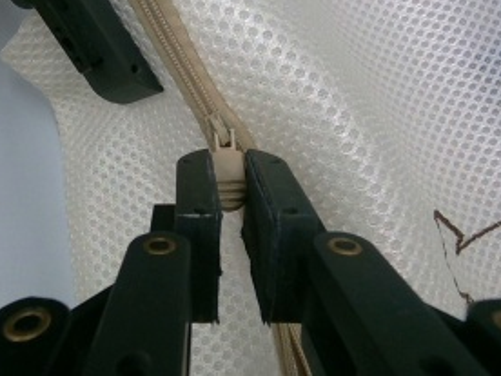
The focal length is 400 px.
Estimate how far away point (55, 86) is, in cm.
15.6
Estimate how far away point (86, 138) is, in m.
0.16
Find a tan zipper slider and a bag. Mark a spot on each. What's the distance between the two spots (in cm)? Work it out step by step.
Tan zipper slider: at (227, 155), depth ≈ 9.5 cm
Bag: at (385, 53), depth ≈ 17.1 cm
Offset in the image plane ≈ 8.8 cm
Depth offset = 17.1 - 9.5 = 7.6 cm
Distance = sqrt(offset in the image plane^2 + depth offset^2) = sqrt(8.8^2 + 7.6^2) = 11.6 cm
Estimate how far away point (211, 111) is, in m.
0.10
